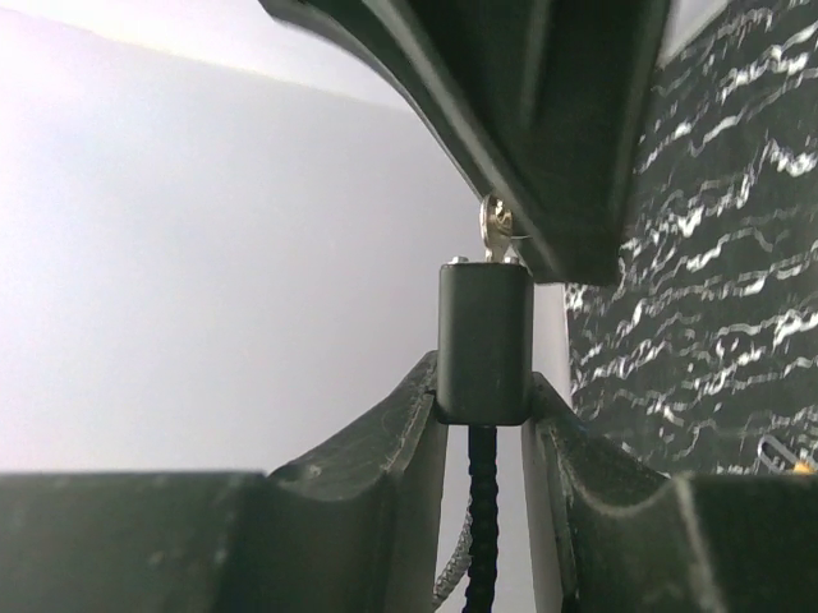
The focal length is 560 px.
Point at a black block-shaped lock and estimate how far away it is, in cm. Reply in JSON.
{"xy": [485, 290], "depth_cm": 10.3}
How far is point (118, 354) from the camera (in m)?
0.655
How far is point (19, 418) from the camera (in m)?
0.599
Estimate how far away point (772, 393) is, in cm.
53.3
